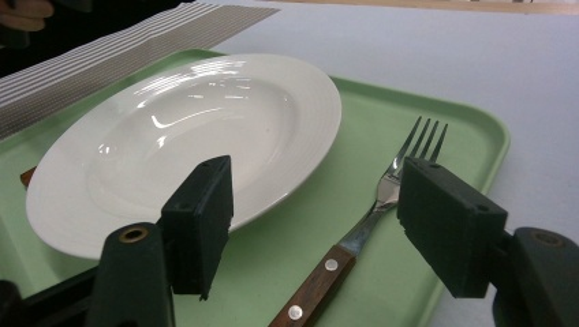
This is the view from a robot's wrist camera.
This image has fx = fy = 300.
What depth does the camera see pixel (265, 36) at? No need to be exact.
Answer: ~412 mm.
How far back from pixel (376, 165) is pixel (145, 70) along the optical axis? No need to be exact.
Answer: ~169 mm.
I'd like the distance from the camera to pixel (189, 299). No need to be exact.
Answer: ~151 mm.
